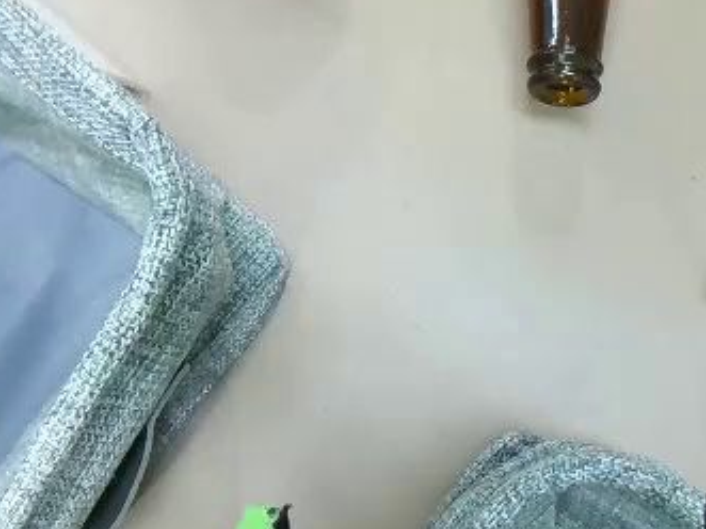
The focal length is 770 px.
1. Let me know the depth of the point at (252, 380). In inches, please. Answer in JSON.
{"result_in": 10.4}
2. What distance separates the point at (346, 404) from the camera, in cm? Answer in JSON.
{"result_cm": 26.2}
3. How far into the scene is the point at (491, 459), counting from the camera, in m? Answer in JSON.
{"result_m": 0.252}
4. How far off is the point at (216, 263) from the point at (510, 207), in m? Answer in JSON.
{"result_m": 0.125}
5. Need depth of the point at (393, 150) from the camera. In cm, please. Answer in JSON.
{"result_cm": 27.9}
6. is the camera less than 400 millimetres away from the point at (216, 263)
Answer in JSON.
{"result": true}
